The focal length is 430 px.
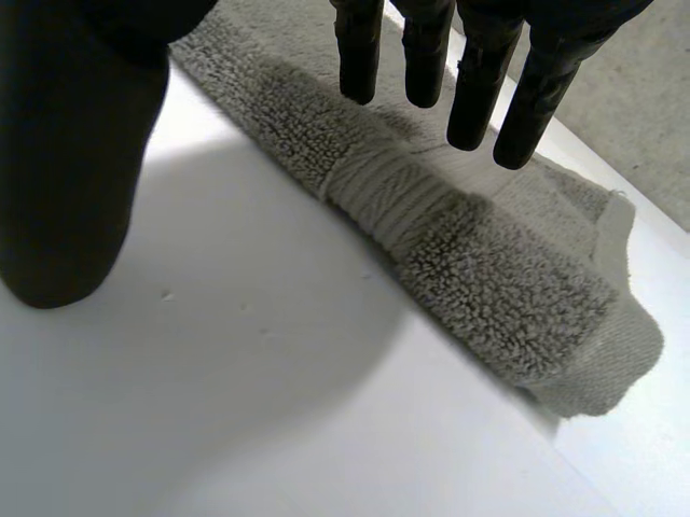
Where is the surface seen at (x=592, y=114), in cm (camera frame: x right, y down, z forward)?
(31.6, -17.6, 52.9)

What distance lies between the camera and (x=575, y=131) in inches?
21.52

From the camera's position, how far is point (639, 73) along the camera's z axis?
1.610 feet

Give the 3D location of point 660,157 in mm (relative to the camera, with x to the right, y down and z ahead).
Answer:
(387, -118, 509)

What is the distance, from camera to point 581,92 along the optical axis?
1.725ft

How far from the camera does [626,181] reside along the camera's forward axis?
21.11 inches

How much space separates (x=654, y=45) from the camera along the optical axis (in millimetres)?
475

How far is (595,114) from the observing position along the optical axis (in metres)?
0.53

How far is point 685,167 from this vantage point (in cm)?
50.0

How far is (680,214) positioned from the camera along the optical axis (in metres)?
0.52

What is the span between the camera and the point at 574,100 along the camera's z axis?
0.53 meters
